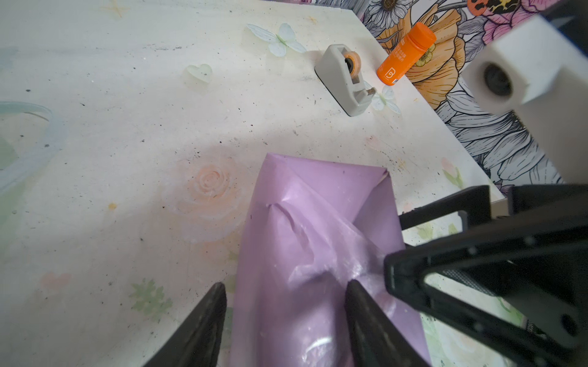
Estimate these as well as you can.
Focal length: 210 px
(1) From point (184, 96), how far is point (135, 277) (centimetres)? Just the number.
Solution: 19.7
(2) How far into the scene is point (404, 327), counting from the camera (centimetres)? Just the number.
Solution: 9.9
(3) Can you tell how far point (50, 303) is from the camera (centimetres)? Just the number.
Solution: 14.7
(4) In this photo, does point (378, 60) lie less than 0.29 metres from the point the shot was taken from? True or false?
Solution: False
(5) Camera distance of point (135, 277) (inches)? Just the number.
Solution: 6.7
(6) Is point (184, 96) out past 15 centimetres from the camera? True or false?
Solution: True
